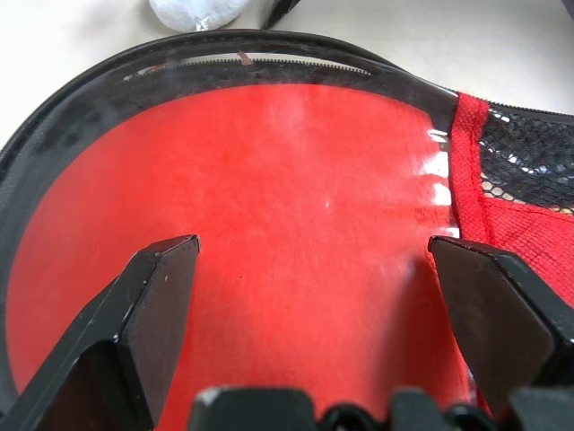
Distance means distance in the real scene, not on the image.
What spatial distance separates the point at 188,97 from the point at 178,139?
2.1 cm

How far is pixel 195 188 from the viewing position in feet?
0.383

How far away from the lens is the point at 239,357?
0.093 m

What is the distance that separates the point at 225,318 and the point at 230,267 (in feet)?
0.049

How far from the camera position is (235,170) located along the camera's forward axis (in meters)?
0.120

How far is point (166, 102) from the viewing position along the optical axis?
0.443 ft

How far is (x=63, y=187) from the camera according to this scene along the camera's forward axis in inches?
4.71

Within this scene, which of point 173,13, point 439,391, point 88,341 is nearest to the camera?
point 88,341

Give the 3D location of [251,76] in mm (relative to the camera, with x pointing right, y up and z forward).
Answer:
(-14, 55, 138)

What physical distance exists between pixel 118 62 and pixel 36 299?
0.091 meters

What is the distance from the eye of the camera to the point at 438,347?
0.093 meters

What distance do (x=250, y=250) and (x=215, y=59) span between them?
0.082 m

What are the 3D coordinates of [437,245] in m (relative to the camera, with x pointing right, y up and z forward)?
(0.042, -0.008, 0.099)

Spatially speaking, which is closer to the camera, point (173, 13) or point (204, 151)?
point (204, 151)

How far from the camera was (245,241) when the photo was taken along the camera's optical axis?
10.8 cm

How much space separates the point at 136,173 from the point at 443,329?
0.107 meters

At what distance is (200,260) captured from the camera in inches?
4.12

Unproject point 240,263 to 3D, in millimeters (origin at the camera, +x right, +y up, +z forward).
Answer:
(-14, -14, 105)

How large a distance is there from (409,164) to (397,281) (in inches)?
1.64

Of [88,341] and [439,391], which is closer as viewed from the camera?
[88,341]

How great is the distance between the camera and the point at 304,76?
0.137 meters

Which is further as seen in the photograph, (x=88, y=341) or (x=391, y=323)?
(x=391, y=323)

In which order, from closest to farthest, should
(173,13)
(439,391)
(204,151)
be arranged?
(439,391)
(204,151)
(173,13)
